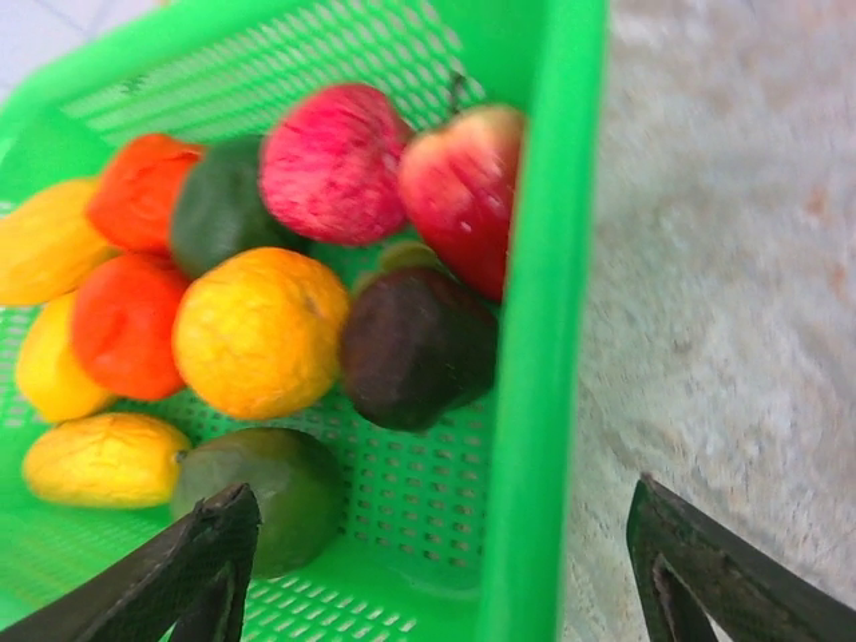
If the camera swivels sideways, in which direction, right or left, is the yellow fruit at (260, 321) lost before it is ever centred?
A. right
B. left
A. right
In an unaltered print of this photo, which half, left or right, should you tell a friend to check for the yellow fruit at (260, 321)?
A. right
B. left
B. left
